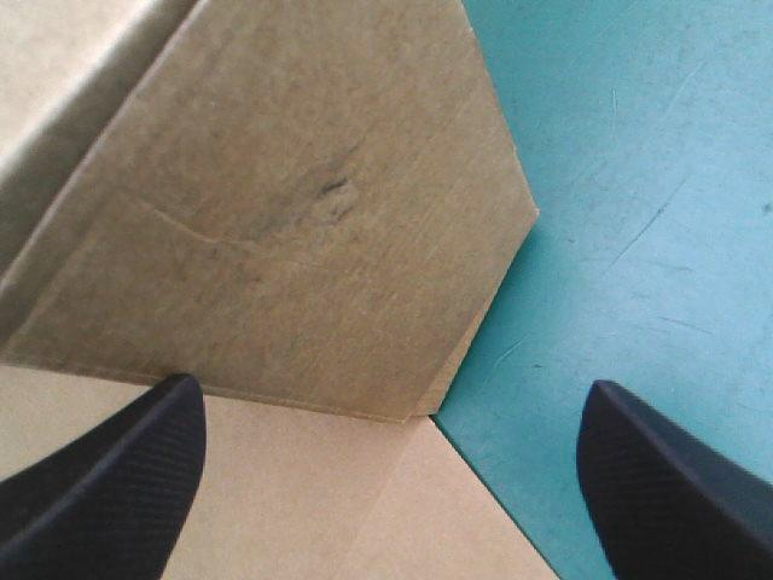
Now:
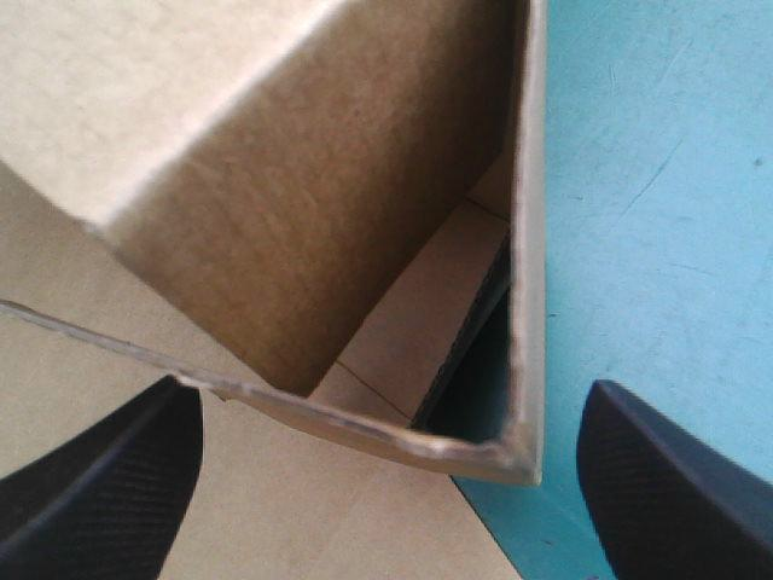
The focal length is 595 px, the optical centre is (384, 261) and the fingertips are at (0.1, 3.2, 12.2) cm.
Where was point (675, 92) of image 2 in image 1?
[682, 123]
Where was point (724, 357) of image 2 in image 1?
[712, 423]
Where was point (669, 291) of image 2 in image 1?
[660, 348]
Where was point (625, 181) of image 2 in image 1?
[620, 224]
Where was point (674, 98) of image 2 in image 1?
[680, 130]
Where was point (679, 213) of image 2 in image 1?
[676, 262]
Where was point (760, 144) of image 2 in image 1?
[770, 186]
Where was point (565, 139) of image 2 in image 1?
[560, 174]
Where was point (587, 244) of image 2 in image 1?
[577, 292]
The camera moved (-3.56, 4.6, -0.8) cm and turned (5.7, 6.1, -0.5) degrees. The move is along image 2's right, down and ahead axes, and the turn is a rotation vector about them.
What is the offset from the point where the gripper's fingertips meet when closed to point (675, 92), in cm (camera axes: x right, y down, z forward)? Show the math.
Same point in image 1: (682, 123)
Lens distortion: small
Corrected for the turn = (682, 123) rotated by (-5.7, -6.1, 0.5) degrees = (603, 191)
Parallax in y = 191 - 92 = 99 px
Pixels from centre = 191 - 261 = -70 px
Depth = (focal length · move down - pixels from centre · move ahead) / parallax = (595 · 4.6 - (-70) · (-0.8)) / 99 = (2737 - 56) / 99 = 2681 / 99 = 27.1 cm
Right of the camera ≈ 13.1 cm
Down from the camera ≈ -7.6 cm
From the fingertips = (right, down, depth) - fingertips = (13.1, -7.6, 27.1) - (0.1, 3.2, 12.2) = (13.0, -10.8, 14.9) cm
Is that point where the fingertips would close? no
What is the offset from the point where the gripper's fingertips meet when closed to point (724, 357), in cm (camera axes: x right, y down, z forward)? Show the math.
Same point in image 1: (712, 423)
Lens distortion: small
Corrected for the turn = (712, 423) rotated by (-5.7, -6.1, 0.5) degrees = (641, 481)
Parallax in y = 481 - 357 = 124 px
Pixels from centre = 481 - 261 = 220 px
Depth = (focal length · move down - pixels from centre · move ahead) / parallax = (595 · 4.6 - 220 · (-0.8)) / 124 = (2737 - (-176)) / 124 = 2913 / 124 = 23.5 cm
Right of the camera ≈ 13.2 cm
Down from the camera ≈ 3.7 cm
From the fingertips = (right, down, depth) - fingertips = (13.2, 3.7, 23.5) - (0.1, 3.2, 12.2) = (13.1, 0.5, 11.3) cm
Is that point where the fingertips would close? no
